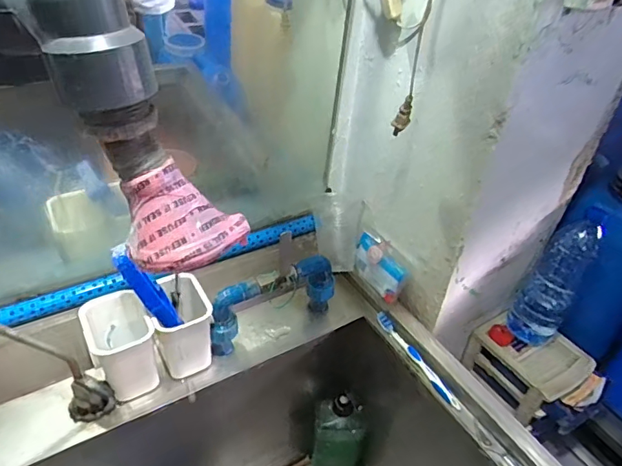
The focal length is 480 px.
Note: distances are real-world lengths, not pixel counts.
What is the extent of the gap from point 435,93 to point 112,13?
46.0cm

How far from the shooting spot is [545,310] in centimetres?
83.2

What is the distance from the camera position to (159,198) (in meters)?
0.26

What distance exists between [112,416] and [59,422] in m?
0.06

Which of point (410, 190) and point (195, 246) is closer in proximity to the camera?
point (195, 246)

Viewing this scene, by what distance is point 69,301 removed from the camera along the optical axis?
25.34 inches

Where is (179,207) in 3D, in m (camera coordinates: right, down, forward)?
(-0.072, -0.014, 0.264)

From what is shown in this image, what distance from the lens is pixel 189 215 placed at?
26.6cm

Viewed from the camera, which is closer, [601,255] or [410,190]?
[410,190]

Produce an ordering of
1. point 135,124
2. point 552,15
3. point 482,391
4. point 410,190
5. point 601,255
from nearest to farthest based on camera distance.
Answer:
point 135,124, point 552,15, point 482,391, point 410,190, point 601,255

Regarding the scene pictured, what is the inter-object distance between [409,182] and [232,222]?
0.45 meters

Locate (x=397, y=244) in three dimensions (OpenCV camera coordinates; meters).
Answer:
(0.139, 0.019, 0.758)

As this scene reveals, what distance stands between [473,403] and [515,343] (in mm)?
261

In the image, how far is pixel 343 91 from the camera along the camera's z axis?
749 mm

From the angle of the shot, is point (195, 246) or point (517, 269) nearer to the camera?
point (195, 246)

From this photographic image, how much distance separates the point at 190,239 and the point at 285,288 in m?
0.41

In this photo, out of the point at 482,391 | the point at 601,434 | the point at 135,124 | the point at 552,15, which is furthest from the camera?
the point at 601,434

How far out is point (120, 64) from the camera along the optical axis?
0.23m

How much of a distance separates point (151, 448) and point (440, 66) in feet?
3.11

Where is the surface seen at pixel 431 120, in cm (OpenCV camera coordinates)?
(15.7, -14.7, 62.1)

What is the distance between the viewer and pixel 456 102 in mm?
577

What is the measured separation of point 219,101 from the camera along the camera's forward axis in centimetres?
121.8

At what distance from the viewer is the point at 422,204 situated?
683 millimetres
